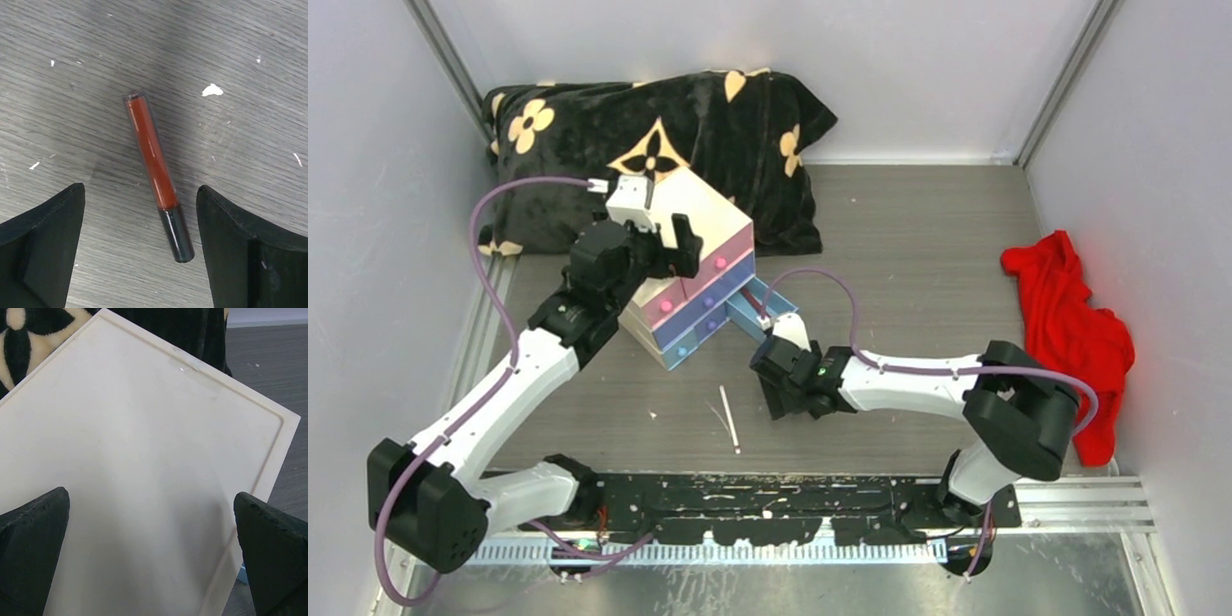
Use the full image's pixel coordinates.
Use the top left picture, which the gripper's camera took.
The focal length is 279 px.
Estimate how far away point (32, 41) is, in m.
0.136
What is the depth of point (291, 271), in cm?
5.5
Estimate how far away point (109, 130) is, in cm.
15.1
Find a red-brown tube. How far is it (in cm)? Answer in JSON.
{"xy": [153, 154], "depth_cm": 14.7}
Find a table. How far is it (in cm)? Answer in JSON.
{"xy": [293, 96], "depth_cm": 14.6}
